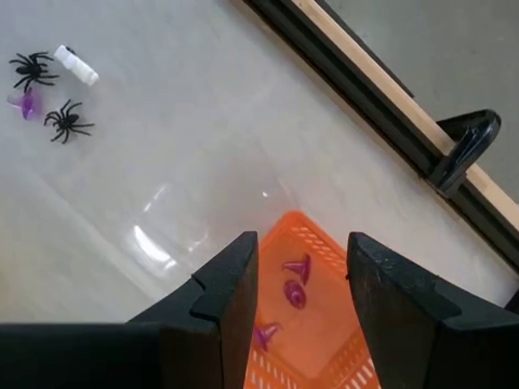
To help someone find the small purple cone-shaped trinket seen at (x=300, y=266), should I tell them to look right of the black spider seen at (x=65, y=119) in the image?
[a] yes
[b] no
[a] yes
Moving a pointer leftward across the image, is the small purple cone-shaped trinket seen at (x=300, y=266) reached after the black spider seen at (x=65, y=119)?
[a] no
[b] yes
[a] no
